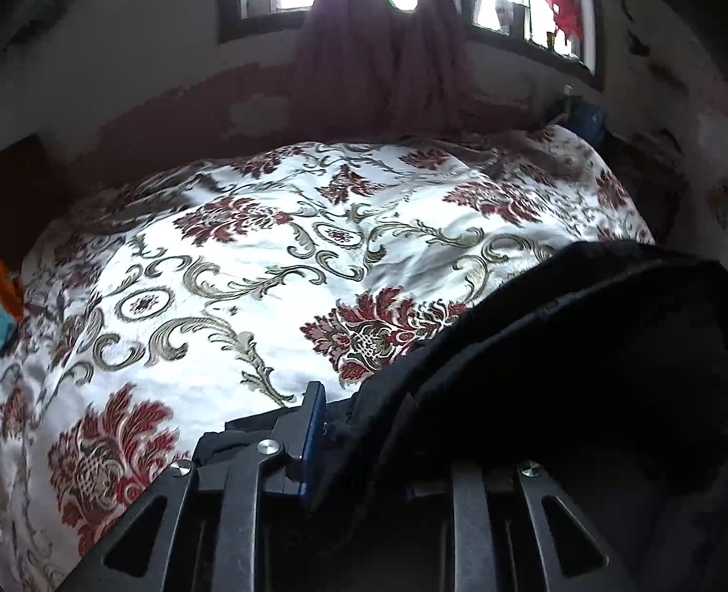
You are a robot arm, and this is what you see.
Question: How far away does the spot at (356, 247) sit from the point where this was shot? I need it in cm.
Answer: It's roughly 43.6 centimetres from the lens.

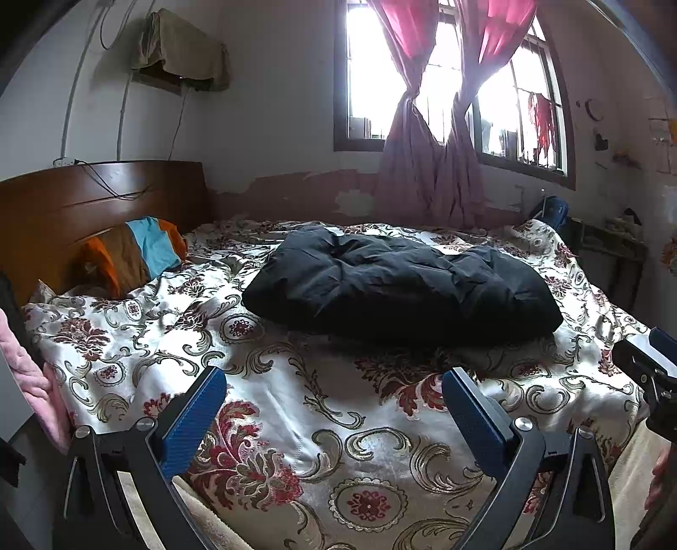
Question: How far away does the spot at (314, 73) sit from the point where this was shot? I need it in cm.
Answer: It's roughly 118.9 centimetres from the lens.

